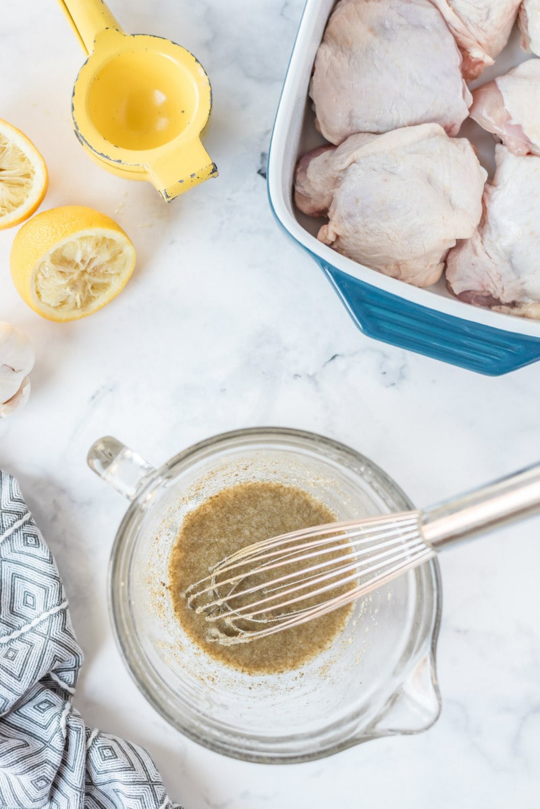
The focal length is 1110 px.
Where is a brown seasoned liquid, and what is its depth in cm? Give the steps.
Pixel: (230, 535)
Edge pixels: (230, 487), (271, 671)
Span in pixels = √((271 - 230)² + (671 - 487)²) = 189 px
Actual span ≈ 10.1 cm
Distance from the camera = focal length × actual span / span in pixels = 1110 × 10.1 / 189 = 59.3 cm
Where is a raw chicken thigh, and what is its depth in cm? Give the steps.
Pixel: (395, 199)
Edge pixels: (295, 192), (479, 204)
Span in pixels = √((479 - 295)² + (204 - 192)²) = 184 px
Actual span ≈ 9.8 cm
Distance from the camera = focal length × actual span / span in pixels = 1110 × 9.8 / 184 = 59.1 cm
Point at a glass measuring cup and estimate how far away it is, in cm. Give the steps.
Pixel: (291, 699)
Edge pixels: (110, 437), (389, 734)
Span in pixels = √((389 - 110)² + (734 - 437)²) = 407 px
Actual span ≈ 21.4 cm
Distance from the camera = focal length × actual span / span in pixels = 1110 × 21.4 / 407 = 58.4 cm
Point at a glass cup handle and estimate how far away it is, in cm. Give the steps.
Pixel: (119, 466)
Edge pixels: (92, 444), (143, 485)
Span in pixels = √((143 - 92)² + (485 - 444)²) = 65 px
Actual span ≈ 3.4 cm
Distance from the camera = focal length × actual span / span in pixels = 1110 × 3.4 / 65 = 58.1 cm
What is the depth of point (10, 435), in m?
0.639
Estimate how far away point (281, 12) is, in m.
0.645
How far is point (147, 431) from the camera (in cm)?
63.5
